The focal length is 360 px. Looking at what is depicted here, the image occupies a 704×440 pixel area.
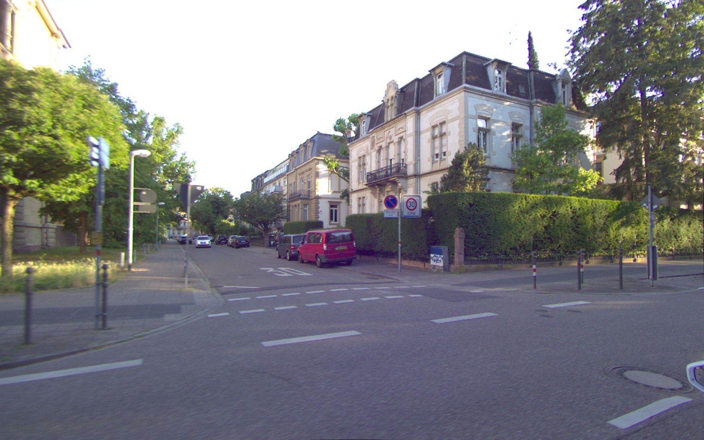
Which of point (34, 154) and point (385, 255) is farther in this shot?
point (385, 255)

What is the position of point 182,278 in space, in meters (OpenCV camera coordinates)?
(-6.03, 1.89, 12.65)

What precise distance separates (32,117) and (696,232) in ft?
111

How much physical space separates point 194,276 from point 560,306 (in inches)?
483

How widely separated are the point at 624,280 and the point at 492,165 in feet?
43.3

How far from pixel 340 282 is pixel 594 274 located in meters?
9.33

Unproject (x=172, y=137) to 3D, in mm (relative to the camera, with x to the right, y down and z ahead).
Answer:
(-31976, -14432, 63424)

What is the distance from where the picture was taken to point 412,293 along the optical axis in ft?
31.8

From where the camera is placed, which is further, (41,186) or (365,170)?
(365,170)

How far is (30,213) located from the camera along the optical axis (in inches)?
999

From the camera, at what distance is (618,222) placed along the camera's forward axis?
19.7 m

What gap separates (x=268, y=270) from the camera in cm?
1623

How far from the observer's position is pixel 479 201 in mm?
15200

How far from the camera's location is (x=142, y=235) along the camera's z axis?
35027 mm

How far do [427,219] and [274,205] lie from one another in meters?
37.5

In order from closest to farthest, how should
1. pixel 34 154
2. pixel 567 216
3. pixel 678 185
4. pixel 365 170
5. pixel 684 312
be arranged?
pixel 684 312, pixel 34 154, pixel 567 216, pixel 678 185, pixel 365 170

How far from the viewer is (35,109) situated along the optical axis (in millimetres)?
8312

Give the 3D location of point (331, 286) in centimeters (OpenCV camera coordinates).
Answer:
(-70, 185, 1081)

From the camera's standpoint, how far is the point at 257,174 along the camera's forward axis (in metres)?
77.0

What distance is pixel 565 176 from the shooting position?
2207 centimetres

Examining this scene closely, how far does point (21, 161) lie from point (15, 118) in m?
1.40

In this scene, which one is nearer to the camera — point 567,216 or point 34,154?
point 34,154

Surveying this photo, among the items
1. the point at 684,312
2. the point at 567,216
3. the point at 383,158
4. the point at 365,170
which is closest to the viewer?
the point at 684,312
